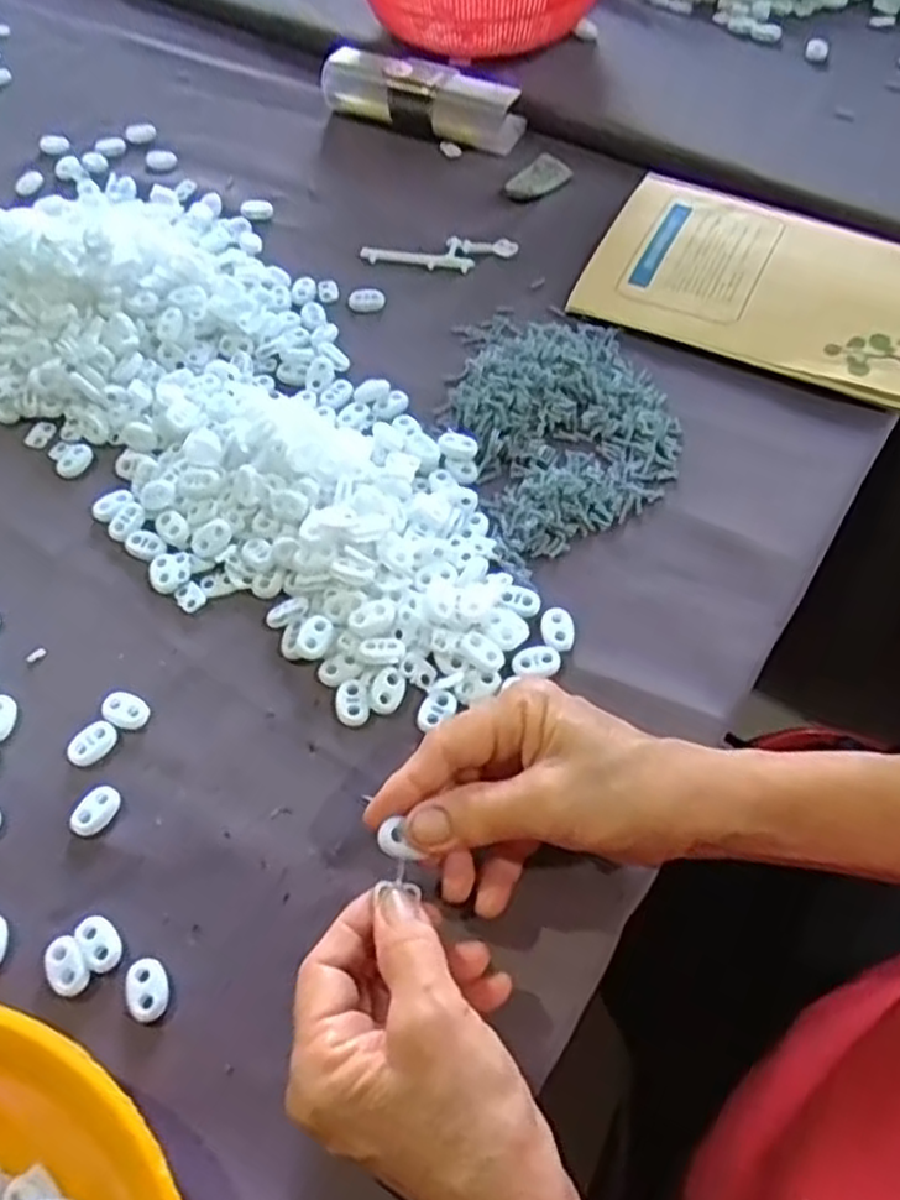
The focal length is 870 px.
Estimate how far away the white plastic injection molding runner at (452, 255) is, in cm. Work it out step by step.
Edge pixels: (360, 251), (514, 257)
Physical size ≈ 10.2 cm
Apparent size = √((514 - 360)² + (257 - 251)²) = 154 px
Distance = focal length × physical size / apparent size = 870 × 10.2 / 154 = 57.6 cm
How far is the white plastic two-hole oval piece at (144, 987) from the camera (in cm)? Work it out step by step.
Edge pixels: (147, 957), (147, 1024)
Physical size ≈ 2.6 cm
Apparent size = 1024 - 957 = 67 px
Distance = focal length × physical size / apparent size = 870 × 2.6 / 67 = 33.8 cm
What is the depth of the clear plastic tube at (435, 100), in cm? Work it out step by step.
Edge pixels: (321, 71), (526, 125)
Physical size ≈ 15.8 cm
Apparent size = √((526 - 321)² + (125 - 71)²) = 212 px
Distance = focal length × physical size / apparent size = 870 × 15.8 / 212 = 64.8 cm
